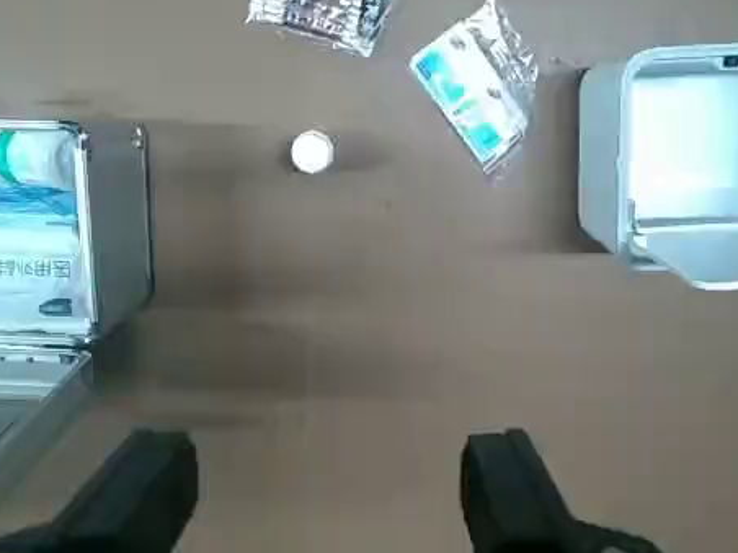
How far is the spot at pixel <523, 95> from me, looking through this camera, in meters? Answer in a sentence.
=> From where the picture was taken, the spot at pixel <523, 95> is about 0.514 m away.
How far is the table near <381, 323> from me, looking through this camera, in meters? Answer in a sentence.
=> From where the picture was taken, the table near <381, 323> is about 0.569 m away.
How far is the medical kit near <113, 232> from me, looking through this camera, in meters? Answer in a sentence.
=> From where the picture was taken, the medical kit near <113, 232> is about 0.484 m away.
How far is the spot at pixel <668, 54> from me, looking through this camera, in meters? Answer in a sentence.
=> From where the picture was taken, the spot at pixel <668, 54> is about 0.395 m away.
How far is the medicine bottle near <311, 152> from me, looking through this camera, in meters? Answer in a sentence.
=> From where the picture was taken, the medicine bottle near <311, 152> is about 0.470 m away.
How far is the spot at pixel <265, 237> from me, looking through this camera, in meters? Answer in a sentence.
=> From where the picture was taken, the spot at pixel <265, 237> is about 0.552 m away.
